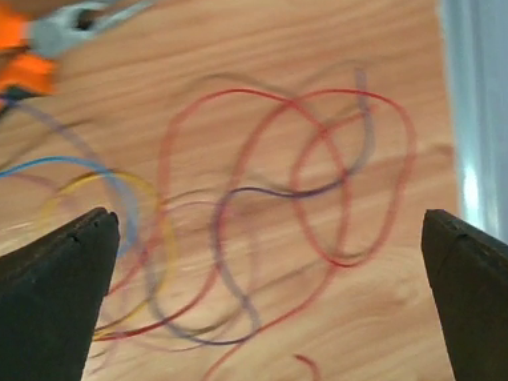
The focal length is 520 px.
camera depth of the pliers seen at (40, 41) - 24 centimeters
lateral gap to the pliers seen at (40, 41) - left 10 centimeters
